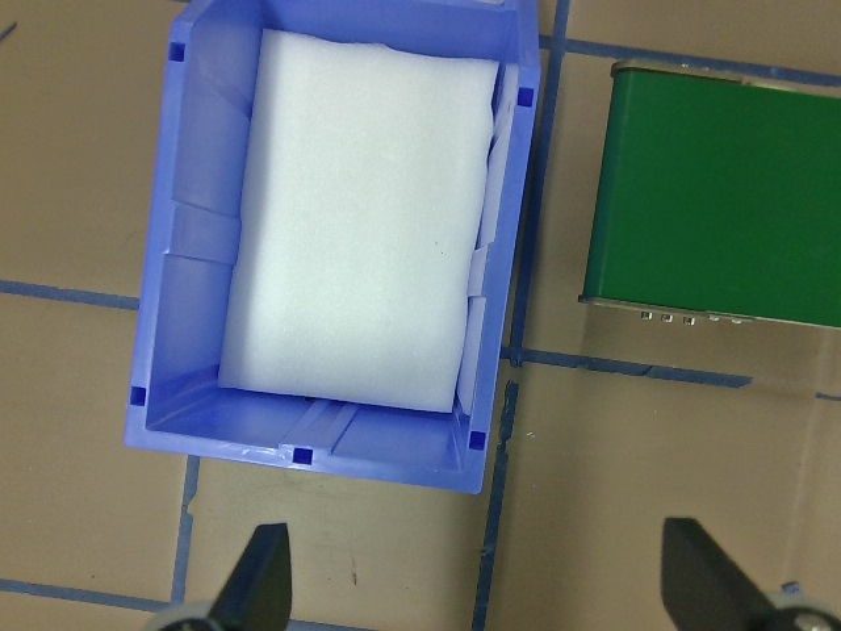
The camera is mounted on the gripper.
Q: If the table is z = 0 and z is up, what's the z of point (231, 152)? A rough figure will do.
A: 6cm.
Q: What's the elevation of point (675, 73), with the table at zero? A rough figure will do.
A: 7cm.
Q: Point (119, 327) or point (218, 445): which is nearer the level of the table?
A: Point (119, 327).
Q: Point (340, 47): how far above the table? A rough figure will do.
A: 3cm.
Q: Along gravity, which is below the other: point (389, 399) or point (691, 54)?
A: Point (691, 54).
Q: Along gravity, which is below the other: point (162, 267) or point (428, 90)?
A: Point (428, 90).
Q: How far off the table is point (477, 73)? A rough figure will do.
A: 3cm.
